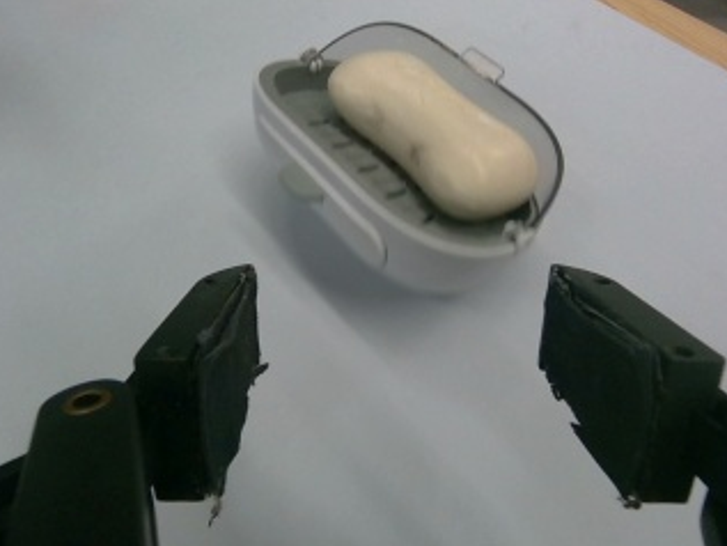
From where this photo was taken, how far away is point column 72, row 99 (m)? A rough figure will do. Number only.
0.28
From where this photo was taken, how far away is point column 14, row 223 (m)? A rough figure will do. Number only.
0.24
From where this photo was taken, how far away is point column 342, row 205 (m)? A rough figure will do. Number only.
0.17
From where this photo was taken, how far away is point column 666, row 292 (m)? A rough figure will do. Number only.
0.21
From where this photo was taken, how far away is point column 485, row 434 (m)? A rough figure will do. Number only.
0.19
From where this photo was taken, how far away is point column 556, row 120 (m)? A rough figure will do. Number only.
0.26
